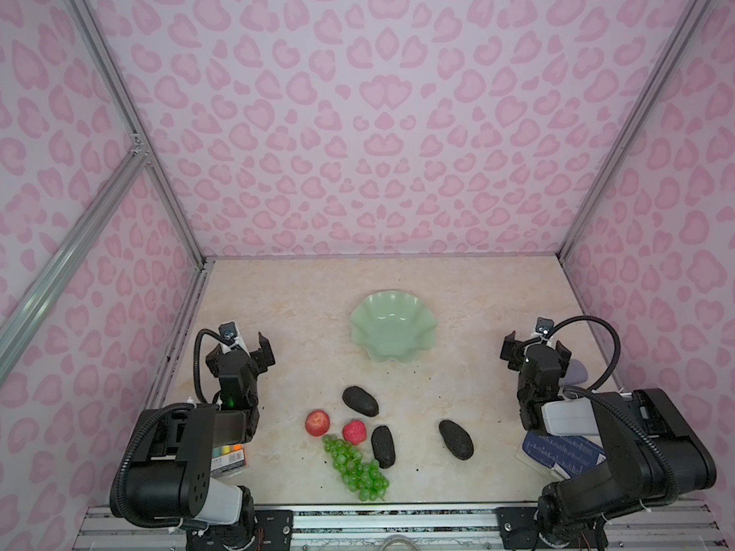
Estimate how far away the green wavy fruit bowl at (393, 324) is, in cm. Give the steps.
Edge pixels: (350, 324), (436, 324)
Actual size ≈ 22.9 cm
Apparent size = 436 - 350 = 86 px
Focal length ≈ 380 px
Distance from the camera = focal length · actual size / apparent size = 380 · 22.9 / 86 = 101.2 cm
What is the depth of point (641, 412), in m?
0.525
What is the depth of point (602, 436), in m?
0.506
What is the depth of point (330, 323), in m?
1.074
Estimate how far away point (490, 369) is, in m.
0.988
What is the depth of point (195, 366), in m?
0.640
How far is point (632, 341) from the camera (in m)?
0.976
